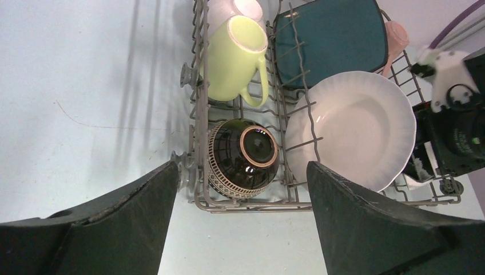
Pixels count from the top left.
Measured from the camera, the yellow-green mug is 293 millimetres away.
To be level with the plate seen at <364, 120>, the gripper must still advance 147 millimetres.
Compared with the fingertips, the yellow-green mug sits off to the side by 4 millimetres left.
